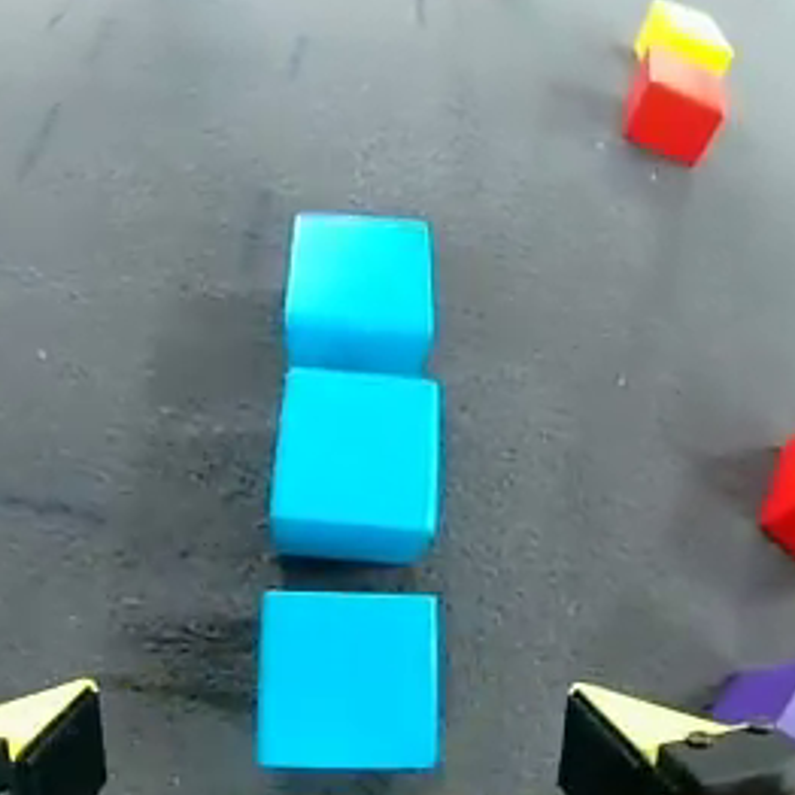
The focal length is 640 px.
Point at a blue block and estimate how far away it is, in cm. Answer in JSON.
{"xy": [350, 659], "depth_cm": 10.3}
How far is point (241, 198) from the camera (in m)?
0.176
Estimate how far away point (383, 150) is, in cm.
18.6
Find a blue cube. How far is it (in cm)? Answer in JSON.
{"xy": [356, 271], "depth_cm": 13.3}
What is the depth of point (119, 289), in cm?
16.4
